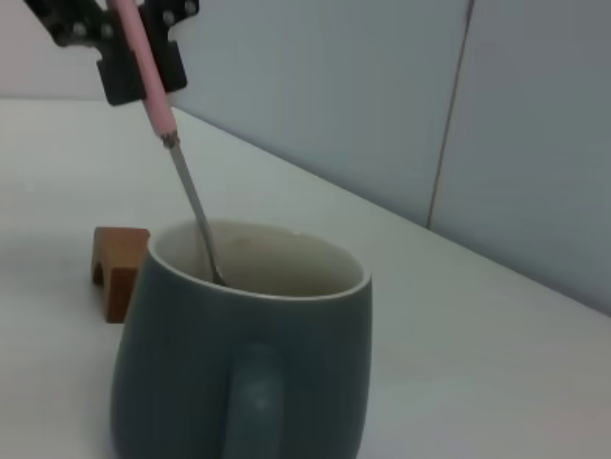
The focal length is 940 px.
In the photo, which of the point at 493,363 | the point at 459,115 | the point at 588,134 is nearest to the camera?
the point at 493,363

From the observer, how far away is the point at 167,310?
0.310 m

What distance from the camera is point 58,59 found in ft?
3.077

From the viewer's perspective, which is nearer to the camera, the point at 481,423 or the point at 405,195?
the point at 481,423

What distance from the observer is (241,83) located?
3.002 feet

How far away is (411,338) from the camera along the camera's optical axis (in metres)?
0.515

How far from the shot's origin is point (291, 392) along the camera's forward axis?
0.989 ft

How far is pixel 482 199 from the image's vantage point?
68.8 cm

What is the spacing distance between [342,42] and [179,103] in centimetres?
27.3

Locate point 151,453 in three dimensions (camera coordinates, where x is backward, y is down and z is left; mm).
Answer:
(-317, 75, 52)

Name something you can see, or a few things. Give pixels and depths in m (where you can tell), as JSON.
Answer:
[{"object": "spoon", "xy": [157, 105]}, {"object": "cup", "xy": [241, 388], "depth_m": 0.282}]

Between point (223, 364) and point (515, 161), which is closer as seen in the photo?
point (223, 364)

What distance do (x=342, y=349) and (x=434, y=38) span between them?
446mm

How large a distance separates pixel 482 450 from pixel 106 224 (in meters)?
0.304

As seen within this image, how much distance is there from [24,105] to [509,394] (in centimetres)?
60.5

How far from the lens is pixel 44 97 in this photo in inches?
37.13

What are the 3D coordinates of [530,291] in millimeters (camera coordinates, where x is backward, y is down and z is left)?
(-629, 41, -149)

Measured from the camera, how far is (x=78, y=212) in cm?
62.7
